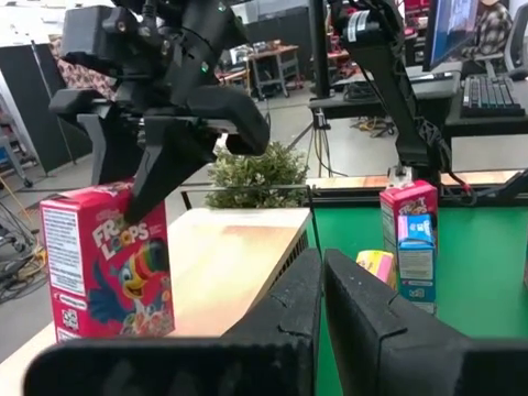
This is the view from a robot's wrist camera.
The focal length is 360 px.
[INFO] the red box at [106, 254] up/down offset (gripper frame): down by 5.9 cm
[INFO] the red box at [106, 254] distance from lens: 23.7 cm
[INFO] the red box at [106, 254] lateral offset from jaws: left by 13.3 cm
